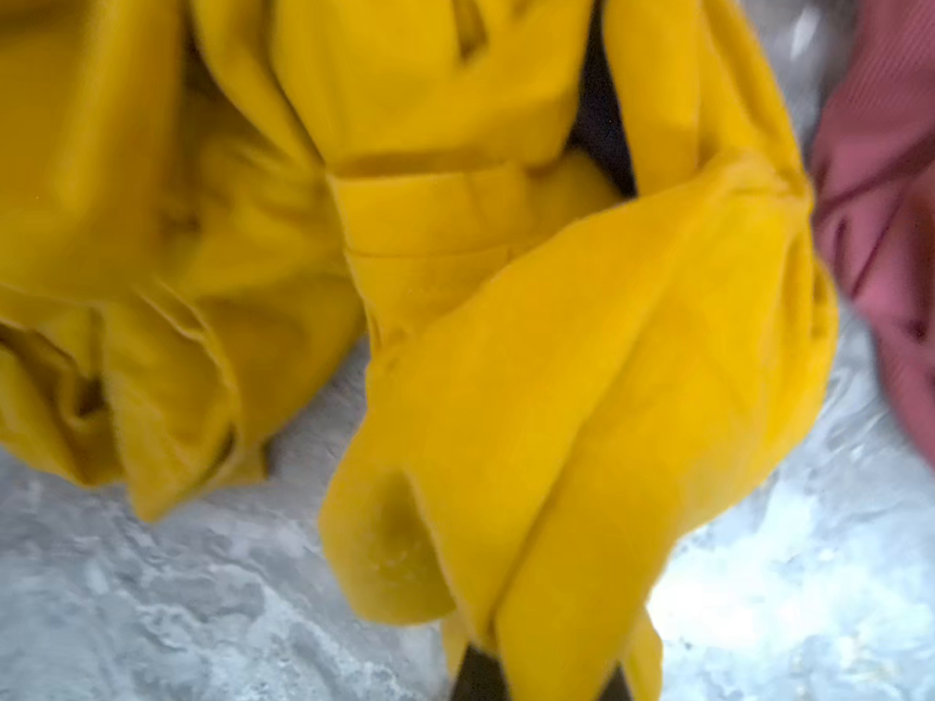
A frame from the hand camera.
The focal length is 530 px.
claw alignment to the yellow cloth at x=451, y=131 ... 17 mm left and 66 mm up.
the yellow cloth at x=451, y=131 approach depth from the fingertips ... 50 mm.
